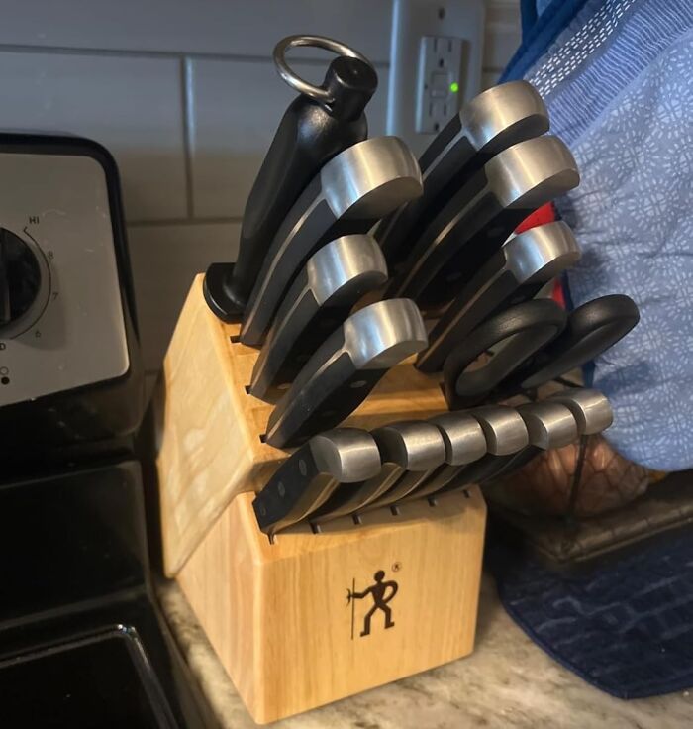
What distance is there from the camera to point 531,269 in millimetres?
363

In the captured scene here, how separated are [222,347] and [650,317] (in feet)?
0.96

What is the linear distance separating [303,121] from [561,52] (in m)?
0.27

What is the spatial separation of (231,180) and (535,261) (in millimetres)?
359

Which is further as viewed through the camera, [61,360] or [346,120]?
[61,360]

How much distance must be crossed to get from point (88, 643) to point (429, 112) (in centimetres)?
52

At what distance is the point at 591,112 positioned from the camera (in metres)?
0.49

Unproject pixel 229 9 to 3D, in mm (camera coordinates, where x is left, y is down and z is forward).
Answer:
(92, -278, 595)

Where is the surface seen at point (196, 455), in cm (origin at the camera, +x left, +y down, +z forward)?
(9, 6, 46)

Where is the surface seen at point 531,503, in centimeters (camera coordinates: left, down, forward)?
(-15, 11, 60)

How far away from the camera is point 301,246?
1.12 ft

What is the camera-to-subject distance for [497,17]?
0.72m

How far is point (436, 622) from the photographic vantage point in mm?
475

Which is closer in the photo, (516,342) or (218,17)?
(516,342)

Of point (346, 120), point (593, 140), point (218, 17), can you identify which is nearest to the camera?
point (346, 120)

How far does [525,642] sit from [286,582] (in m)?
0.19

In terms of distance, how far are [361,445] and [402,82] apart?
452 millimetres

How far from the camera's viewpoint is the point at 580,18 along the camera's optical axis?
50 centimetres

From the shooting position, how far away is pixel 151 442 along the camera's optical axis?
1.81 feet

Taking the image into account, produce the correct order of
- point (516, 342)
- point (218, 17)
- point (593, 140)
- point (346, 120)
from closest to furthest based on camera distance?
point (346, 120) < point (516, 342) < point (593, 140) < point (218, 17)

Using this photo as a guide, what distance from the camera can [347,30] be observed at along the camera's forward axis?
2.11ft

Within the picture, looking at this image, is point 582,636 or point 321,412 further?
point 582,636

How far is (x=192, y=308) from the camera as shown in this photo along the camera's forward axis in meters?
0.46
